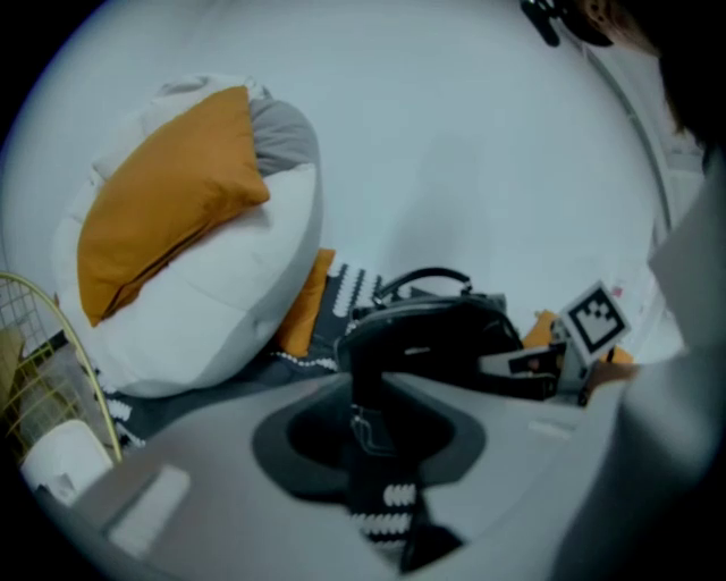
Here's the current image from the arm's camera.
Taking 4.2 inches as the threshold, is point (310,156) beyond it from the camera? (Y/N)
Y.
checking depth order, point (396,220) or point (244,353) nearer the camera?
point (244,353)
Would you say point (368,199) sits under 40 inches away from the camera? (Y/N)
Y.
